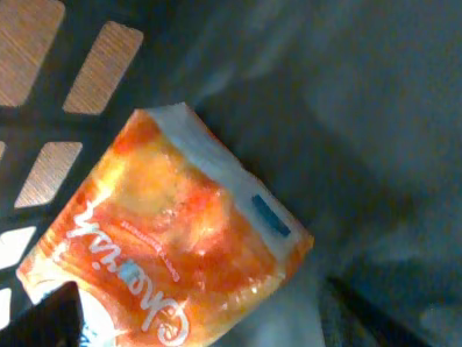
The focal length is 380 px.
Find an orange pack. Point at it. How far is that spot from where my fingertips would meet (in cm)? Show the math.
Where the fingertips would meet: pixel (201, 300), depth ≈ 9.5 cm
Orange pack: pixel (173, 239), depth ≈ 8.7 cm
Forward = object depth - fingertip depth = 8.7 - 9.5 = -0.8 cm
Right of the fingertips ≈ -0.6 cm
Down from the fingertips ≈ -1.7 cm
Total distance = √(forward² + right² + down²) = √((-0.8)² + (-0.6)² + (-1.7)²) = 2.0 cm
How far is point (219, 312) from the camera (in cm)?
8.3
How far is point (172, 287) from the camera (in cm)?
8.7
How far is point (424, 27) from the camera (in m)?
0.076
